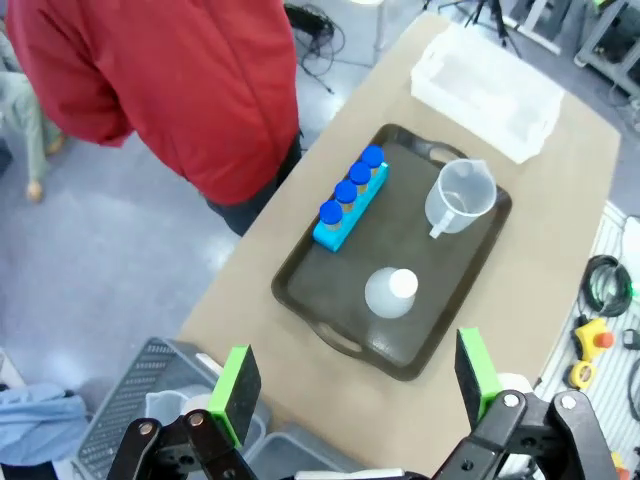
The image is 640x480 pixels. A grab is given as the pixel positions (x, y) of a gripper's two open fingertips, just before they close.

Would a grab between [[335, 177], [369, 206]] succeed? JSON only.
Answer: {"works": true}

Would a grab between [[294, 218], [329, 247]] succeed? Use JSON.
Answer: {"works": false, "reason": "misses"}

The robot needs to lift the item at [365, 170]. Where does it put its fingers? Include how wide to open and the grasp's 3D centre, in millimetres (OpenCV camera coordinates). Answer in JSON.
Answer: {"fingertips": [[334, 178], [381, 191]], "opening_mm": 75, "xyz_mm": [54, -94, 560]}

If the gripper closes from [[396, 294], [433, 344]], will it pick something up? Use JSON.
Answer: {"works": false, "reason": "finger_hits_object"}

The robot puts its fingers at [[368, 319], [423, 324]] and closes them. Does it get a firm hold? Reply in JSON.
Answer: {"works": false, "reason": "misses"}

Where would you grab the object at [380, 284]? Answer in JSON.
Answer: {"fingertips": [[381, 266], [403, 317]]}

